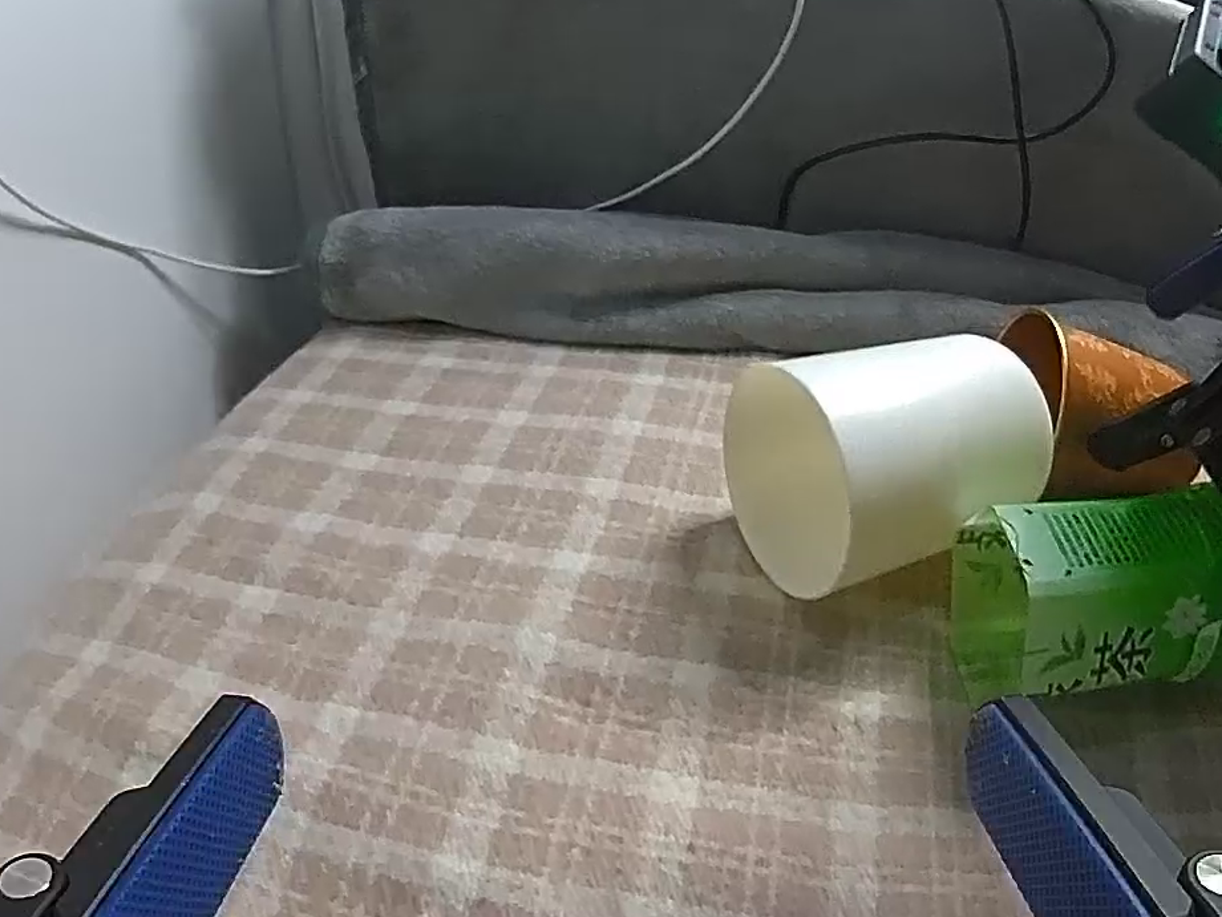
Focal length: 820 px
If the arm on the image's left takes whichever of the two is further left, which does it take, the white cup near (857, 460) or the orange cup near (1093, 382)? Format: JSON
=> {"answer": "the white cup"}
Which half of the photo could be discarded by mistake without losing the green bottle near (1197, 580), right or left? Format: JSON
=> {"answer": "left"}
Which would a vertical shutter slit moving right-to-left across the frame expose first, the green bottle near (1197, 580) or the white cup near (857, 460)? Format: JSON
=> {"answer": "the green bottle"}
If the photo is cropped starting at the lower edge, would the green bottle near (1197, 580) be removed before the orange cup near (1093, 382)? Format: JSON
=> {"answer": "yes"}
